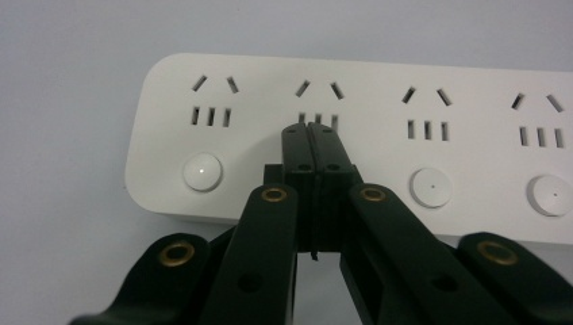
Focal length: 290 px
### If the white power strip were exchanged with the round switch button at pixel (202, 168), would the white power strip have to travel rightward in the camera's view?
no

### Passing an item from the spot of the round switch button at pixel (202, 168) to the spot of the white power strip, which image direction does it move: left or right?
right

